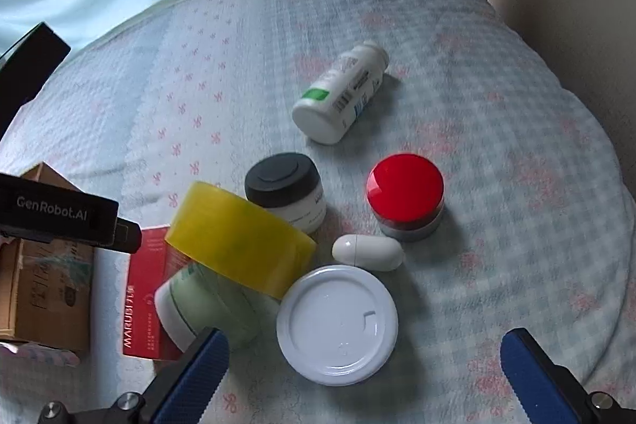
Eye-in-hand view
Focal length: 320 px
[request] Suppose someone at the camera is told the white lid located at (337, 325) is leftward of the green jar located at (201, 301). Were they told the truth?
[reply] no
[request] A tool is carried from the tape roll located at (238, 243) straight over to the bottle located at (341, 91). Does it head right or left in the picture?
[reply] right
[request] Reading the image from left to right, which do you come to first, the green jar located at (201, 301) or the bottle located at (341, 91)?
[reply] the green jar
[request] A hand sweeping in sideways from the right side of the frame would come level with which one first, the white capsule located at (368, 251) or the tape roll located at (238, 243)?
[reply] the white capsule
